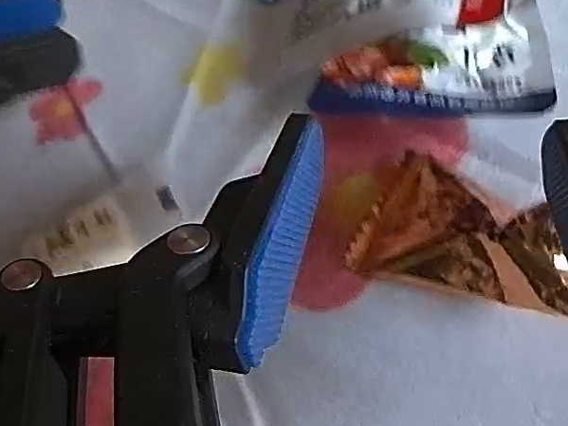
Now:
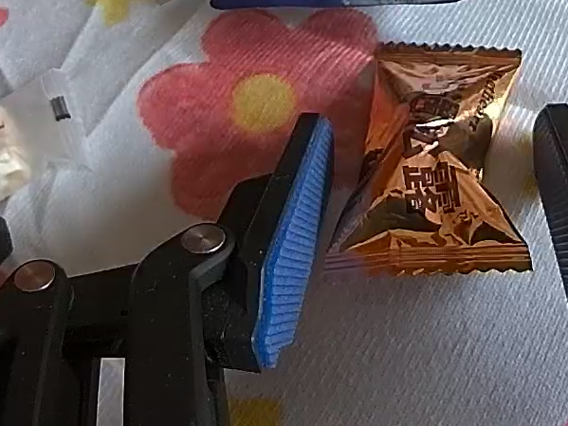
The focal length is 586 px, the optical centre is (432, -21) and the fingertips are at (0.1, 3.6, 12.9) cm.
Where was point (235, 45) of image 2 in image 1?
[333, 145]
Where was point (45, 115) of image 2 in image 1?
[153, 206]
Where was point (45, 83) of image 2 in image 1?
[149, 171]
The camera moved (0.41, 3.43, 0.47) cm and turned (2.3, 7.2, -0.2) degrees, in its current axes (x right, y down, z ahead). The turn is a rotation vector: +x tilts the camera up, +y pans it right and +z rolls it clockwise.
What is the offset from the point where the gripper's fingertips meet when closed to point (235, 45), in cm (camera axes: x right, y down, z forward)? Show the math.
Same point in image 1: (333, 145)
Lens distortion: small
With the camera's turn undone = (333, 145) rotated by (-2.3, -7.2, 0.2) degrees = (253, 176)
Disparity in y = 176 - 45 = 131 px
Pixels from centre = 176 - (-21) = 197 px
Depth = (focal length * move down - pixels from centre * move ahead) / disparity = (586 * 3.43 - 197 * 0.47) / 131 = (2009.98 - 92.59) / 131 = 1917.39 / 131 = 14.6 cm
Right of the camera ≈ -5.2 cm
Down from the camera ≈ 1.7 cm
Offset = (right, down, depth) - fingertips = (-5.2, 1.7, 14.6) - (0.1, 3.6, 12.9) = (-5.3, -1.9, 1.7) cm
Would the fingertips close on that exact spot? no
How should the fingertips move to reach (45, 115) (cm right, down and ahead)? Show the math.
Same point in image 1: (153, 206)
Lens distortion: too large to triangulate
Depth ≈ 12.6 cm
Right of the camera ≈ -10.2 cm
Down from the camera ≈ 3.6 cm
Offset = (right, down, depth) - fingertips = (-10.2, 3.6, 12.6) - (0.1, 3.6, 12.9) = (-10.3, 0.0, -0.3) cm
Would the fingertips close on that exact spot? no
